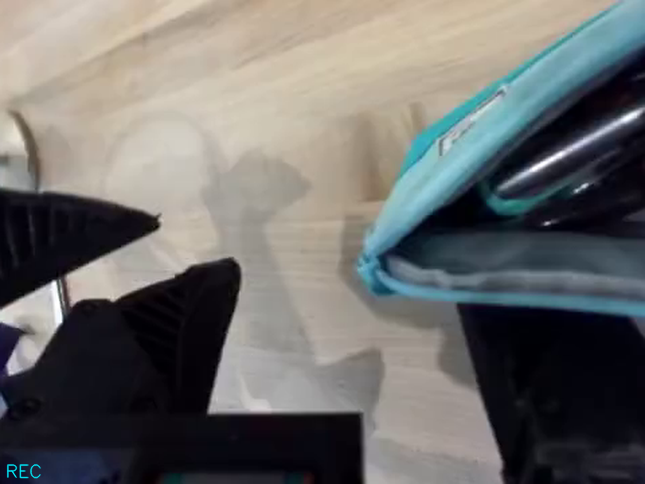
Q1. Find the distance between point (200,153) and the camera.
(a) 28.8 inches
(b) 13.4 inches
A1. b

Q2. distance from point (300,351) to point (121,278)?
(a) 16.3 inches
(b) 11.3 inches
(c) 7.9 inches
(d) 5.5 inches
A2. c

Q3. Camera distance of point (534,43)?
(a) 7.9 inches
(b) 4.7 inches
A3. a

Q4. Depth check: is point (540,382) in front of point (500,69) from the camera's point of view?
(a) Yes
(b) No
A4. a

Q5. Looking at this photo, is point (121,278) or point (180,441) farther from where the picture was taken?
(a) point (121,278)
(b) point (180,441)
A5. a

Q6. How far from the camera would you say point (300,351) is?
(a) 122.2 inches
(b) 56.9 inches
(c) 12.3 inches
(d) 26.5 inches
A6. c

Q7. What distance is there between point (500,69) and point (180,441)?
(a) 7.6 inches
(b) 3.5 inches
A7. a

